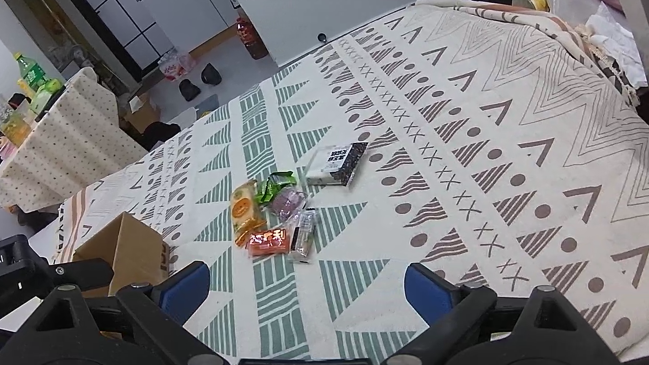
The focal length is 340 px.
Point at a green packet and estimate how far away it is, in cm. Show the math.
Pixel: (277, 181)
Endpoints: (255, 198), (293, 172)
Span in the image = √((293 - 255)² + (198 - 172)²) = 46 px
Actual span ≈ 6.3 cm
Depth = focal length · actual span / span in the image = 340 · 6.3 / 46 = 46.6 cm
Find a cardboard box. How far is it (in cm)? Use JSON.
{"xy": [136, 252], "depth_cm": 40.3}
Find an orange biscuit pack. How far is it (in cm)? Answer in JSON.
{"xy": [246, 217], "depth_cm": 43.0}
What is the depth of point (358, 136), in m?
0.458
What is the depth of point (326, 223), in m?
0.391
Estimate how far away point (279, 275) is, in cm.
37.0
